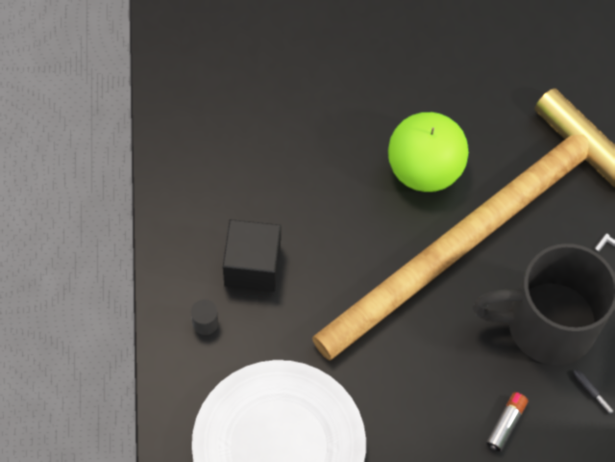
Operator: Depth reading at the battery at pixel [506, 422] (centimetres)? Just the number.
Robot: 113.1
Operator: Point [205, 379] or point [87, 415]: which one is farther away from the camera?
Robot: point [87, 415]
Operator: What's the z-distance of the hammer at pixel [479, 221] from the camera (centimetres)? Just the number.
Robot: 119.6
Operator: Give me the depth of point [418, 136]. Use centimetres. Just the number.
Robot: 118.8
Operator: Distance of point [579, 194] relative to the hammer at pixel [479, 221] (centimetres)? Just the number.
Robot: 10.8
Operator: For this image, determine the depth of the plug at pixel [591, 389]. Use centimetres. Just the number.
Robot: 115.2
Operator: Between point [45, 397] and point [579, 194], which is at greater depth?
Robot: point [45, 397]
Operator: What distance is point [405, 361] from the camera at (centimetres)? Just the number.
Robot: 116.7
